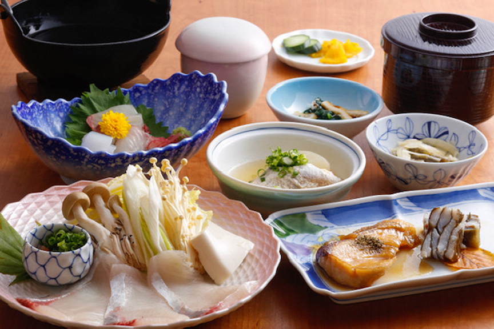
Query: The green leaf garnish near column 103, row 104, length end to end?
Options: 90 millimetres | 652 millimetres | 337 millimetres | 175 millimetres
Result: 90 millimetres
Query: Between the grilled fish fillet and the green leaf garnish near column 103, row 104, which is nearer the lens?
Options: the green leaf garnish | the grilled fish fillet
Result: the grilled fish fillet
Query: Estimate the camera's range to the white sashimi slice near column 193, row 283.
Options: 359 millimetres | 195 millimetres | 106 millimetres | 662 millimetres
Result: 662 millimetres
